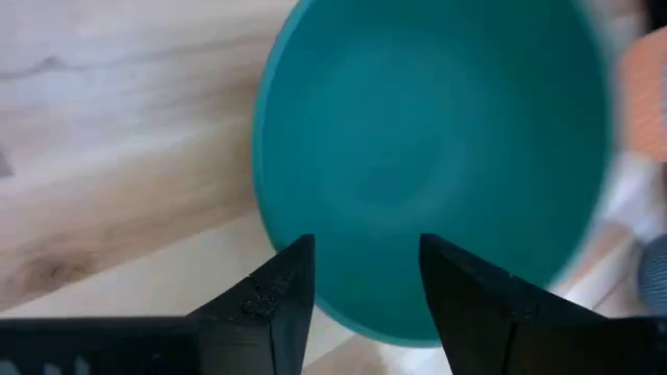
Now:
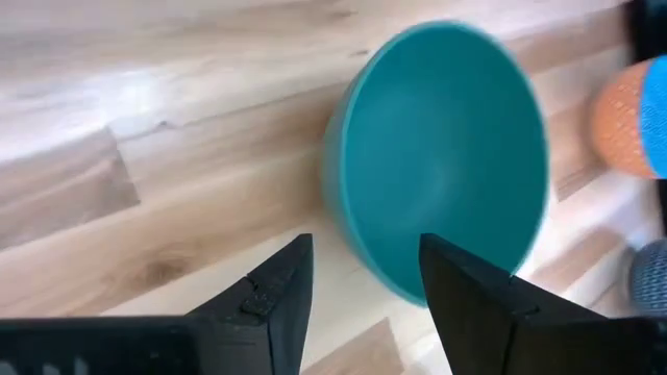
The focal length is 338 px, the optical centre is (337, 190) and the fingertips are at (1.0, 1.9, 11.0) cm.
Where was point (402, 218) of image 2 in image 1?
[392, 214]
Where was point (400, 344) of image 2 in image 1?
[386, 356]
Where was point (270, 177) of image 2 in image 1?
[193, 150]
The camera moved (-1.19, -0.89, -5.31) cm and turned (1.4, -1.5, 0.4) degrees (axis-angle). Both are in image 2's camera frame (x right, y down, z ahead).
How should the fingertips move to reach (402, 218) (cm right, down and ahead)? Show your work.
Match in image 1: (392, 214)
Lens distortion: small
Corrected for the turn = (392, 214) rotated by (-1.4, 1.5, -0.4) degrees = (401, 222)
Shift in y = 222 - 218 = 4 px, too small to triangulate
Estimated depth ≈ 25.1 cm
Right of the camera = (x - centre x) · depth / focal length = (402 - 337) · 25.1 / 338 = 4.8 cm
Down from the camera = (y - centre y) · depth / focal length = (218 - 190) · 25.1 / 338 = 2.1 cm
From the fingertips = (right, down, depth) - fingertips = (4.8, 2.1, 25.1) - (1.0, 1.9, 11.0) = (3.8, 0.2, 14.1) cm
Between the fingers? no
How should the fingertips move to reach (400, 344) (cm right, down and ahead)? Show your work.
Match in image 1: (386, 356)
Lens distortion: small
Corrected for the turn = (386, 356) rotated by (-1.4, 1.5, -0.4) degrees = (397, 367)
Shift in y = 367 - 344 = 23 px
Pixels from centre = 367 - 190 = 177 px
Depth = (focal length · move down - pixels from centre · move ahead) / shift = (338 · (-0.89) - 177 · (-5.31)) / 23 = (-300.82 - (-939.87)) / 23 = 639.05 / 23 = 27.8 cm
Right of the camera = (x - centre x) · depth / focal length = (400 - 337) · 27.8 / 338 = 5.2 cm
Down from the camera = (y - centre y) · depth / focal length = (344 - 190) · 27.8 / 338 = 12.7 cm
From the fingertips = (right, down, depth) - fingertips = (5.2, 12.7, 27.8) - (1.0, 1.9, 11.0) = (4.2, 10.8, 16.8) cm
Between the fingers? no
